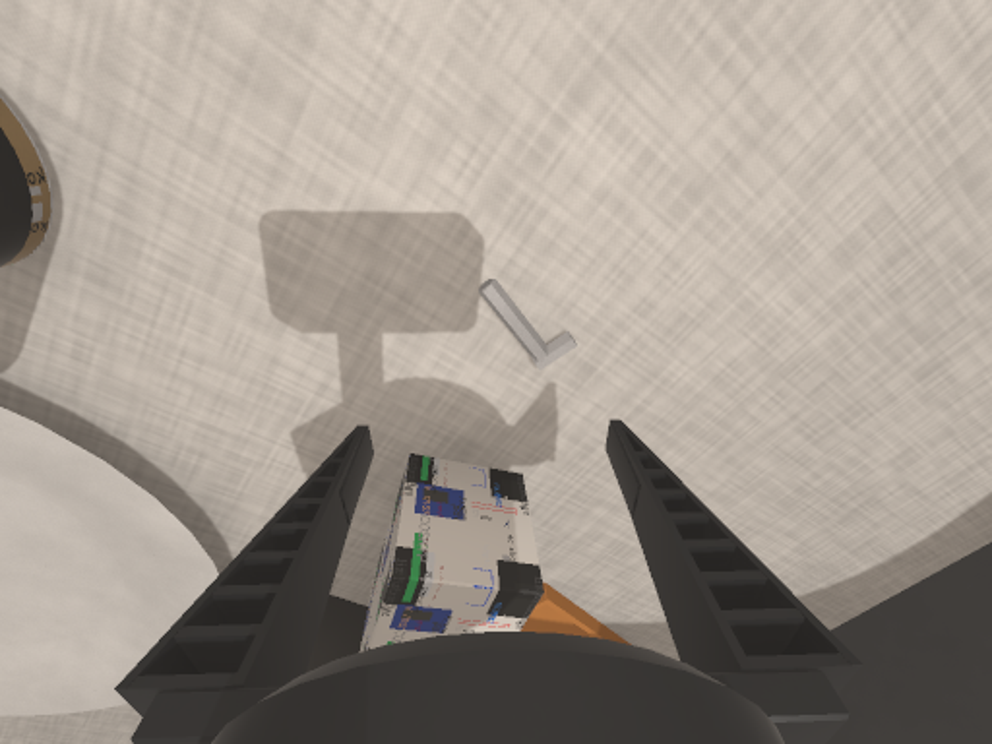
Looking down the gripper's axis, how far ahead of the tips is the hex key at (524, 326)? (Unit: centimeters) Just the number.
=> 4.4
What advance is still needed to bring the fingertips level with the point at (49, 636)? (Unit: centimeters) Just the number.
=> 3.5
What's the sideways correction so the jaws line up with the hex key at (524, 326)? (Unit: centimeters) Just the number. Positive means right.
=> 1.3
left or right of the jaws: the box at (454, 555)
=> left
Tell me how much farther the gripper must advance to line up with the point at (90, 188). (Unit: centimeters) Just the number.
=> 4.3
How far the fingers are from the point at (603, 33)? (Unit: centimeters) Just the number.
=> 11.8
